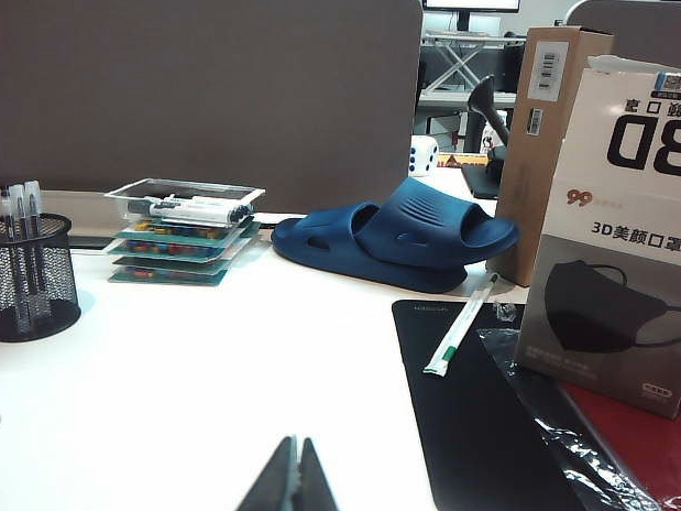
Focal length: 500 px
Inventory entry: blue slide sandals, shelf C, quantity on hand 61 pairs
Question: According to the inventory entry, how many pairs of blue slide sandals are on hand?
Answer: There are 61 pairs of blue slide sandals on hand.

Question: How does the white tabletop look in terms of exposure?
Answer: Bright and overexposed

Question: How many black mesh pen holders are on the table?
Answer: One

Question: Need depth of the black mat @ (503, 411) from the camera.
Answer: 38.8 cm

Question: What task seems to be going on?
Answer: A gripper is over a cluttered desk, perhaps about to pick something up, but the exact task isn't clear.

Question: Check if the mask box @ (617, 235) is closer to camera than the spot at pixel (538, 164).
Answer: yes

